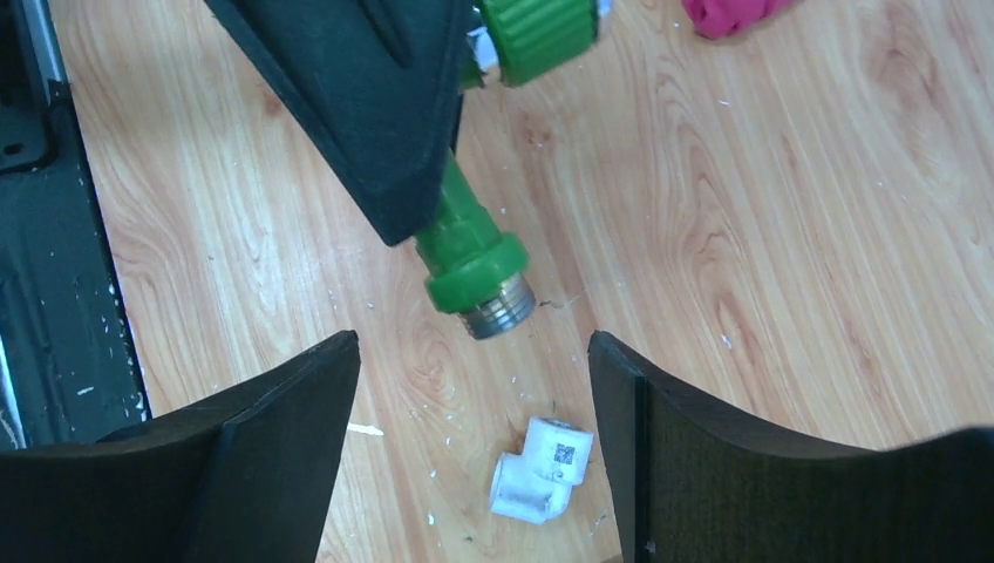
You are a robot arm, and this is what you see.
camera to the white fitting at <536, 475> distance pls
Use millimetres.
It's about 275 mm away.
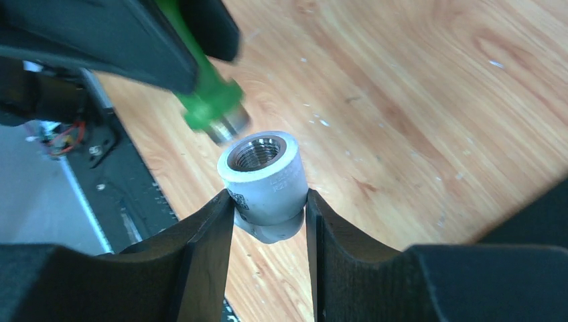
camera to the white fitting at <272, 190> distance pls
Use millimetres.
It's about 118 mm away.
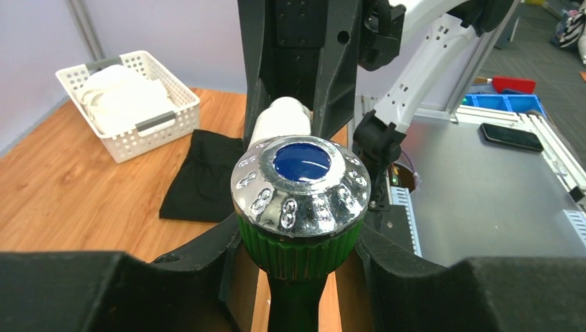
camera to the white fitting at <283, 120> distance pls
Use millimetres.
It's about 168 mm away.
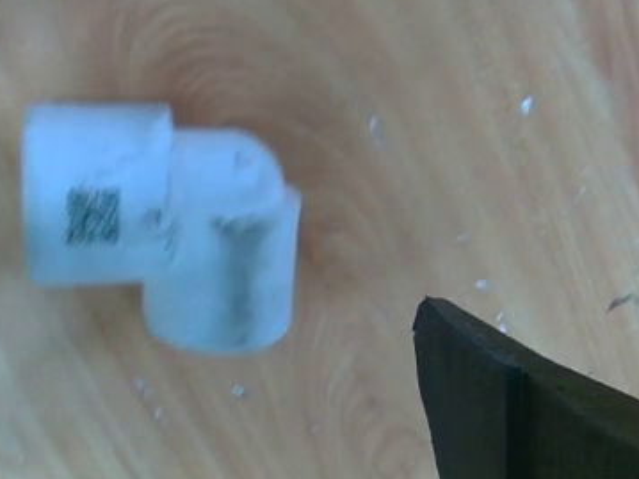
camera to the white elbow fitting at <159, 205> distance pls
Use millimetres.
It's about 145 mm away.
